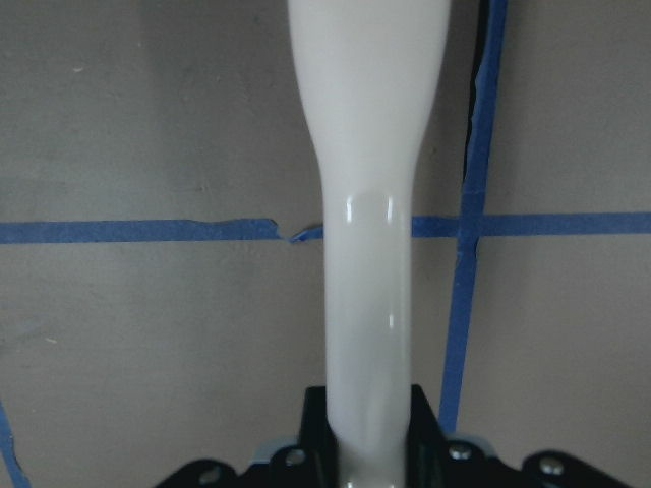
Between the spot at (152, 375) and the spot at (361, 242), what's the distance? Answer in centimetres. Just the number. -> 16.7
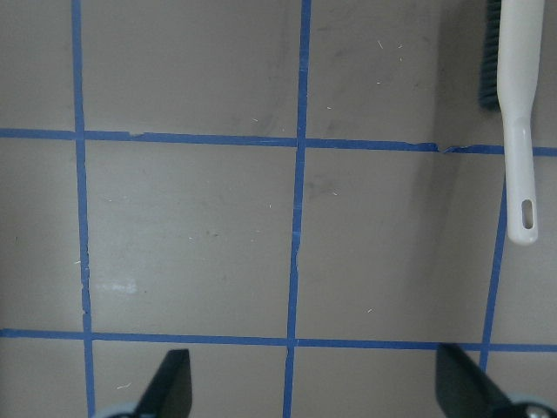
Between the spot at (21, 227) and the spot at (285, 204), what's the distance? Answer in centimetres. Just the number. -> 30.3
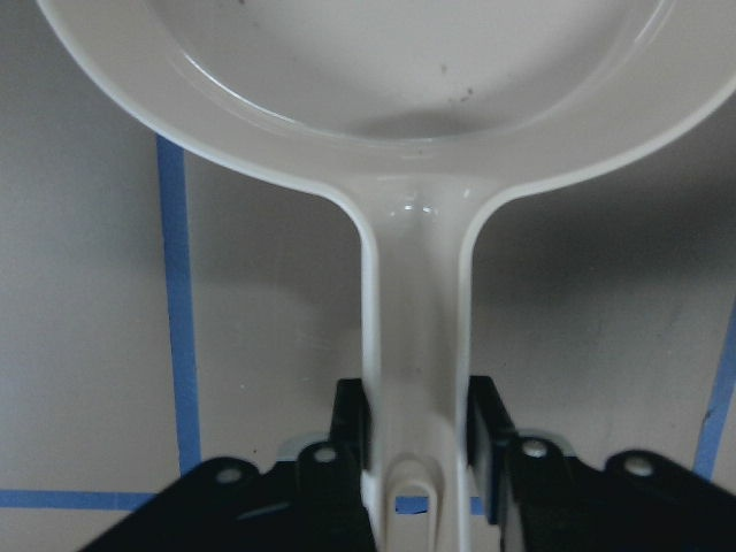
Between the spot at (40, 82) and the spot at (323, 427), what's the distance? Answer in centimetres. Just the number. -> 17.3
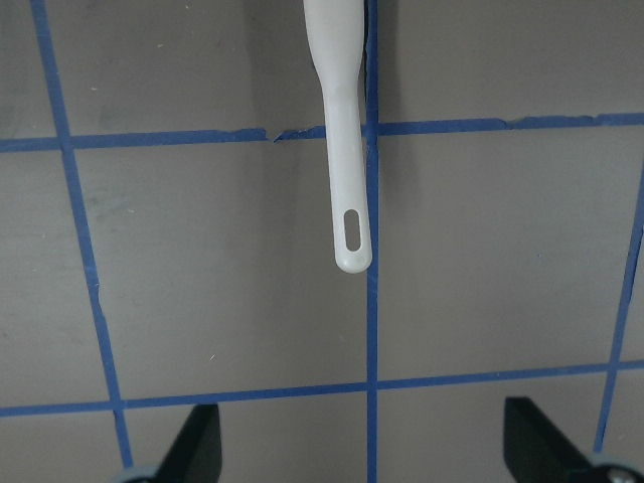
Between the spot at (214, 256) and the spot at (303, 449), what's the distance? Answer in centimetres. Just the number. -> 21.6
